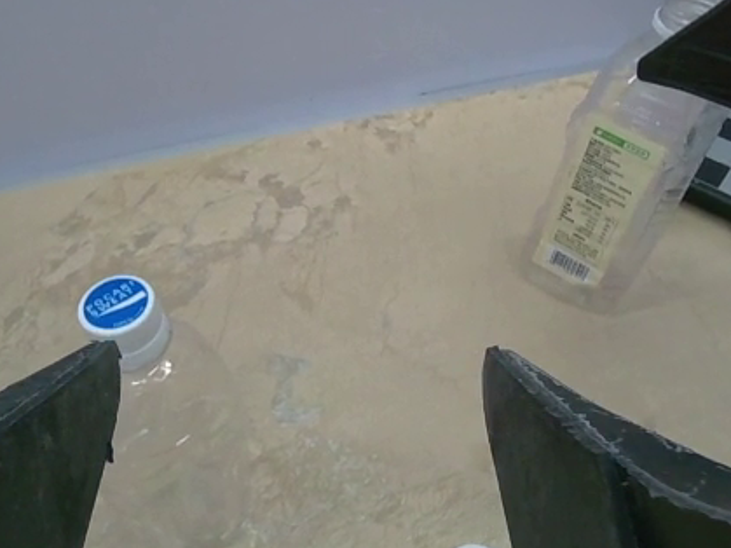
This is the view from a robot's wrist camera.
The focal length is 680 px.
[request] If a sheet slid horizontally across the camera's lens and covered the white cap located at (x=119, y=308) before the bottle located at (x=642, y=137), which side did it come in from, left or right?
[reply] left
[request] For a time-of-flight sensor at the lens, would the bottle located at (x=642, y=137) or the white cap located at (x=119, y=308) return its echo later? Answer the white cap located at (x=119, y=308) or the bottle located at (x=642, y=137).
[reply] the bottle
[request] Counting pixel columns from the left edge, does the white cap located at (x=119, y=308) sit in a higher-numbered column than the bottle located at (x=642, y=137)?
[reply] no
